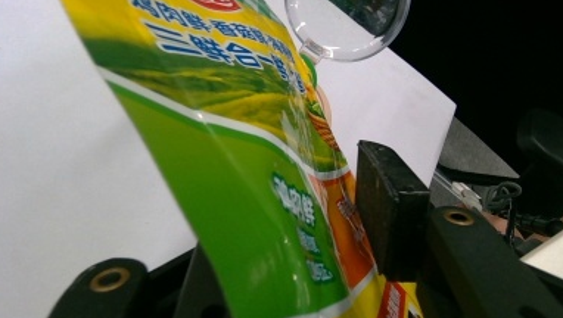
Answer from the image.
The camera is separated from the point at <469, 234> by 6.7 centimetres.
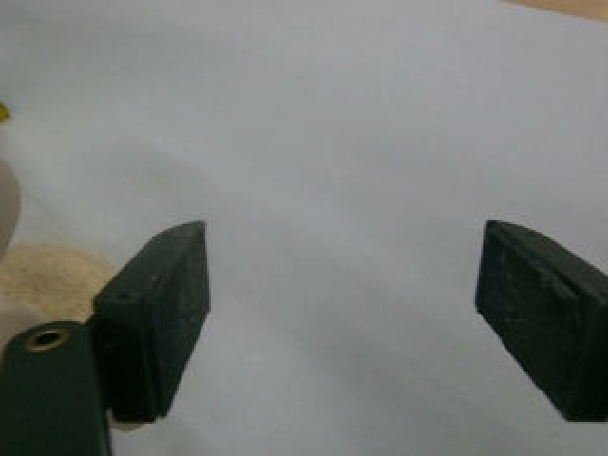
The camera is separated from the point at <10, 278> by 19.8 centimetres.
